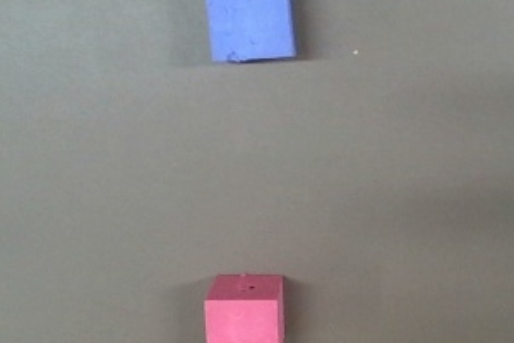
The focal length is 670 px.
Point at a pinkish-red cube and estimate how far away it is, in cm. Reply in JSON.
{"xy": [245, 318], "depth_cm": 54.4}
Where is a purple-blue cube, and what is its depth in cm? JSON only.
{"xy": [249, 12], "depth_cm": 49.8}
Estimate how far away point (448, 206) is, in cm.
58.7
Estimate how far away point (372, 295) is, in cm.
60.2
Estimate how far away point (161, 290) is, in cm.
60.0
